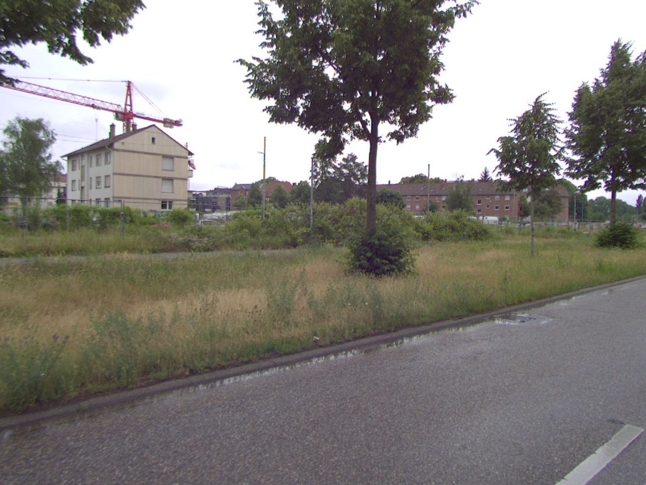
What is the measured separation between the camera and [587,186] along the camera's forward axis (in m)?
28.3

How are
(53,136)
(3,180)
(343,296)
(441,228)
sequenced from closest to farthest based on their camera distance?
(343,296)
(441,228)
(3,180)
(53,136)

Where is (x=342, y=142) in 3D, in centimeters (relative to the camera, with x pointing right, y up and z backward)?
(56, 283, -1388)

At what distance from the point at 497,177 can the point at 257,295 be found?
16.3 meters

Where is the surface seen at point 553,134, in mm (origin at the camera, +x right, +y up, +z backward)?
(9308, 4227, -19410)

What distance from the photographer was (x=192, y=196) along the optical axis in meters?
63.5

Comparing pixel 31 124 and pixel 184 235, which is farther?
pixel 31 124

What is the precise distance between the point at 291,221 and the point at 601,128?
16869 mm

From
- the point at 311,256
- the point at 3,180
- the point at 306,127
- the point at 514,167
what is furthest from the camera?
the point at 3,180

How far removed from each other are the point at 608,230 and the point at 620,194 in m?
2.12

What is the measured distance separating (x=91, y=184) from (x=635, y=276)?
6146 centimetres

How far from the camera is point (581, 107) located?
84.6 feet

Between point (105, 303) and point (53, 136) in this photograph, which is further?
point (53, 136)

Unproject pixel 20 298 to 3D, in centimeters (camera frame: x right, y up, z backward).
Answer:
(-490, -88, -755)

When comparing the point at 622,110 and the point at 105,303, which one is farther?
the point at 622,110

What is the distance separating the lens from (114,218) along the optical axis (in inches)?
1424

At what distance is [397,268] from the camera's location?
12.3m

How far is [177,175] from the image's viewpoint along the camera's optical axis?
61.4 metres

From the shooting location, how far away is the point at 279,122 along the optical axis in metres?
12.5

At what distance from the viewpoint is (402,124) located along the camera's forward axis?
522 inches

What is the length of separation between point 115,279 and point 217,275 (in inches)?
92.4

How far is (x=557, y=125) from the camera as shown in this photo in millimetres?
19328

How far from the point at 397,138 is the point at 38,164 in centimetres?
4825
